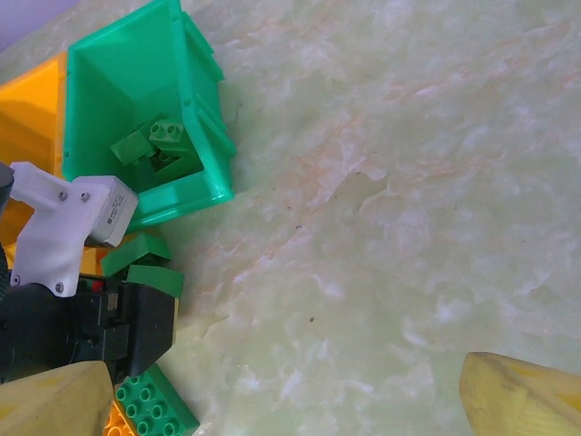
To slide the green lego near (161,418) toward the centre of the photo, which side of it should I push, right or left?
left

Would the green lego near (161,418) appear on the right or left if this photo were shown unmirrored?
left

